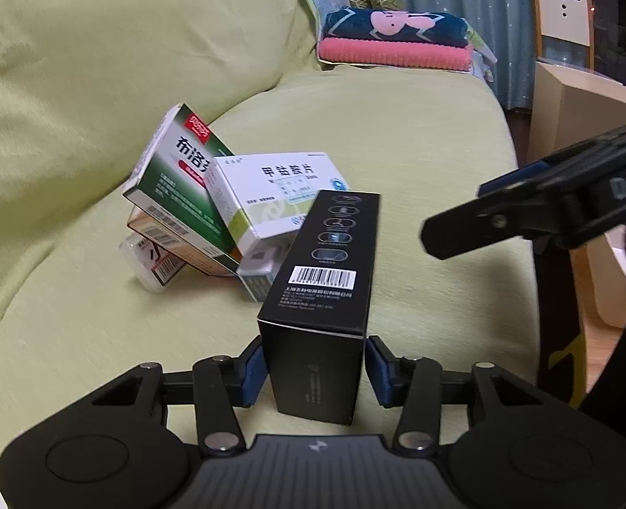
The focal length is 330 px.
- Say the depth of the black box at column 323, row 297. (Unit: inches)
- The depth is 5.1 in.
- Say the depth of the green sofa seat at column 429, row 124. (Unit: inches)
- The depth is 17.8 in.
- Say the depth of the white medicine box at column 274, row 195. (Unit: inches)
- The depth is 9.0 in.
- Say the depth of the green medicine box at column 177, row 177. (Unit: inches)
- The depth is 8.2 in.
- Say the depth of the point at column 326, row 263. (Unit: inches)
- The depth is 5.8 in.
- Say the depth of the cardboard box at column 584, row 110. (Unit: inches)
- The depth is 18.2 in.
